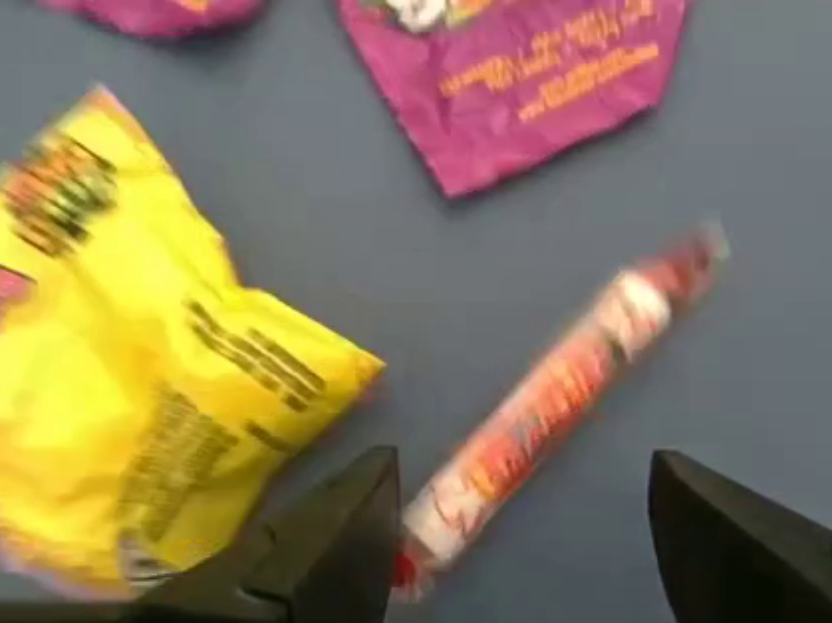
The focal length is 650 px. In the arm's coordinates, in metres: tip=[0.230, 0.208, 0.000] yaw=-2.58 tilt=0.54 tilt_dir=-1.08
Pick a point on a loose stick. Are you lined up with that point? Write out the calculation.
Loose stick: at (556, 397)
Going straight down, the gripper lands at: (529, 469)
Error right in the picture ≈ 0.005 m
Error up in the picture ≈ 0.013 m
Picture right, in the arm's axes = (cos(yaw), sin(yaw)) = (cos(-2.58), sin(-2.58)) = (-0.846, -0.533)
Picture up, in the arm's axes = (-sin(yaw), cos(yaw)) = (0.533, -0.846)
Move = error right · picture right + error up · picture up = 0.005 · (-0.846, -0.533) + 0.013 · (0.533, -0.846) = (0.003, -0.014) m
New position = tip + move = (0.230, 0.208) + (0.003, -0.014) = (0.233, 0.194) m
Distance to move = √(0.003² + (-0.014)²) = 0.014 m
Lined up (within 0.02 m)? 0.014 < 0.02, so yes
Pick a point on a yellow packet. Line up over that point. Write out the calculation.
Yellow packet: at (90, 377)
Going straight down, the gripper lands at: (529, 469)
Error right in the picture ≈ -0.073 m
Error up in the picture ≈ 0.014 m
Picture right, in the arm's axes = (cos(yaw), sin(yaw)) = (cos(-2.58), sin(-2.58)) = (-0.846, -0.533)
Picture up, in the arm's axes = (-sin(yaw), cos(yaw)) = (0.533, -0.846)
Move = error right · picture right + error up · picture up = -0.073 · (-0.846, -0.533) + 0.014 · (0.533, -0.846) = (0.069, 0.027) m
New position = tip + move = (0.230, 0.208) + (0.069, 0.027) = (0.299, 0.235) m
Distance to move = √(0.069² + 0.027²) = 0.074 m
Lined up before the move (within 0.02 m)? 0.074 ≥ 0.02, so no
